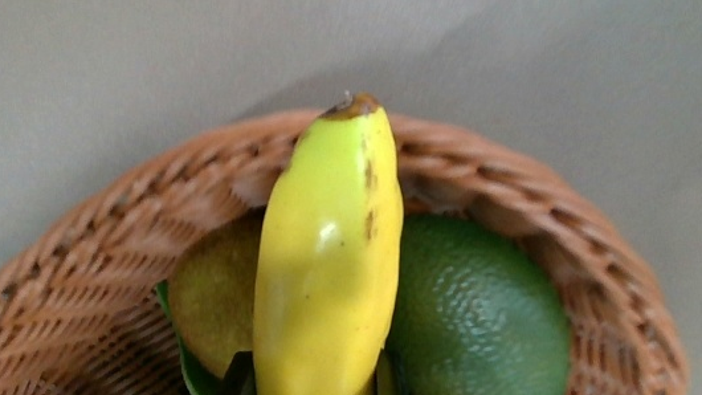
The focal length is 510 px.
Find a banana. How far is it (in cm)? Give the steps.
Location: (334, 215)
Opposite edges: (254, 294), (392, 306)
Span in pixels = sqrt((392 - 254)**2 + (306 - 294)**2) = 139 px
Physical span ~ 3.8 cm
Distance from the camera = focal length * physical span / span in pixels = 510 * 3.8 / 139 = 13.9 cm
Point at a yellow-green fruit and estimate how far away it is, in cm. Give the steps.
Location: (212, 280)
Opposite edges: (206, 368), (217, 229)
Span in pixels = sqrt((217 - 206)**2 + (368 - 229)**2) = 139 px
Physical span ~ 4.9 cm
Distance from the camera = focal length * physical span / span in pixels = 510 * 4.9 / 139 = 18.0 cm
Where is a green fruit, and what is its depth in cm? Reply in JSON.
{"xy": [481, 328], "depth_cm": 16.3}
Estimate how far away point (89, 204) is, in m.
0.16
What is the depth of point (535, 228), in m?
0.16
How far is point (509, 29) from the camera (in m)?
0.21
